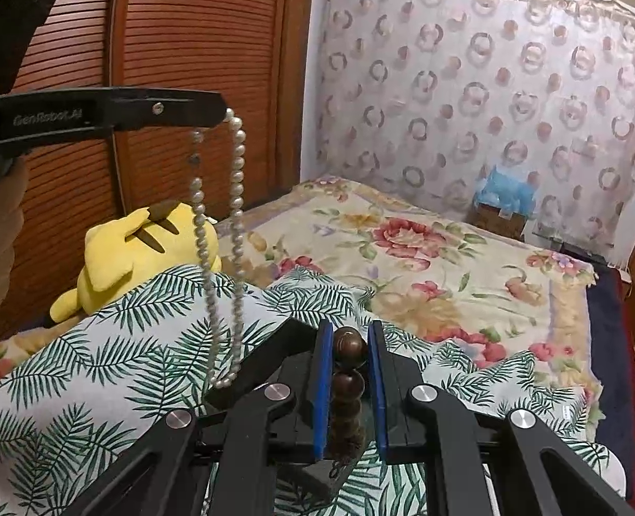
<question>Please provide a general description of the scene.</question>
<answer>The photo shows a bedroom in which a black gripper with blue-lined jaws holds a strand of dark brown beads over a bed covered in leaf-patterned and floral fabrics. Another black arm on the left suspends a strand of pearl-like beads near a yellow plush toy. Slatted reddish-brown doors and a pale curtain with a circular pattern form the background.</answer>
<question>Give me the range from the camera to the black jewelry box at 268,363. A rough figure will do.</question>
<answer>approx. 308 mm</answer>
<question>Work out whether the spot at 504,432 or the spot at 487,8 is the more distant one.</question>
<answer>the spot at 487,8</answer>
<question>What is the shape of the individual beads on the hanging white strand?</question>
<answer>The individual beads are round.</answer>
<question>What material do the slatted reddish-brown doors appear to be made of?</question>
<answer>Wood</answer>
<question>Would you say the spot at 265,60 is behind the spot at 548,367, depth-wise, from the camera's view?</question>
<answer>yes</answer>
<question>distance camera the spot at 425,70
A rough figure will do.</question>
<answer>approx. 1646 mm</answer>
